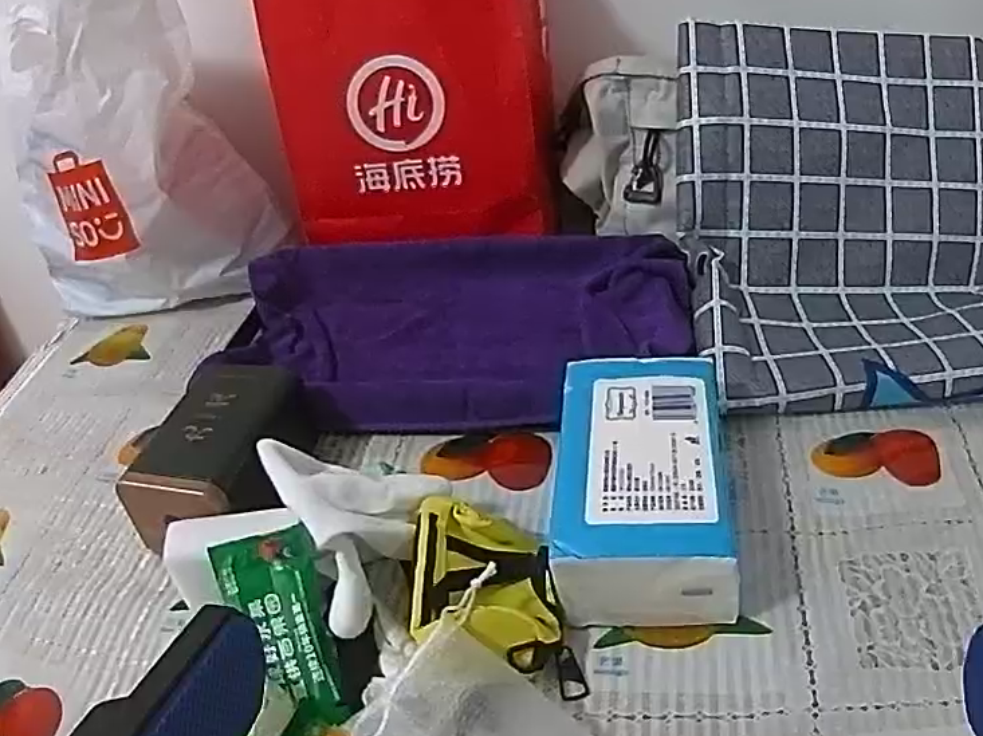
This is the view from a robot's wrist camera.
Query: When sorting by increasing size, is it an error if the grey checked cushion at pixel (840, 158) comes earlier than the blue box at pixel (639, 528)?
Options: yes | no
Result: yes
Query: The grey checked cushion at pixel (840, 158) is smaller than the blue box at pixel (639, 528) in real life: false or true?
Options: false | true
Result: false
